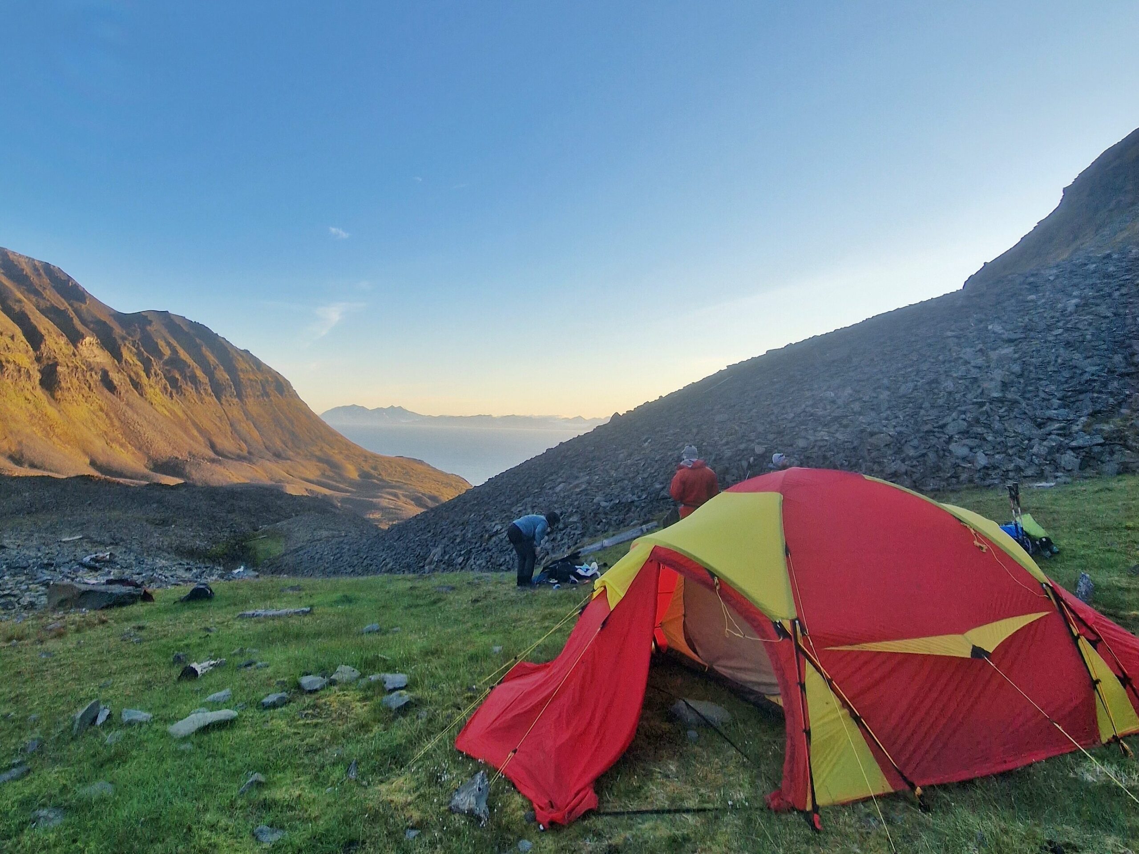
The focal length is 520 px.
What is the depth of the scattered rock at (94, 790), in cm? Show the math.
Edges: (78, 793), (113, 786)
Physical size ≈ 32.4 cm
Apparent size = √((113 - 78)² + (793 - 786)²) = 36 px
Distance from the camera = focal length · physical size / apparent size = 520 · 32.4 / 36 = 468.0 cm
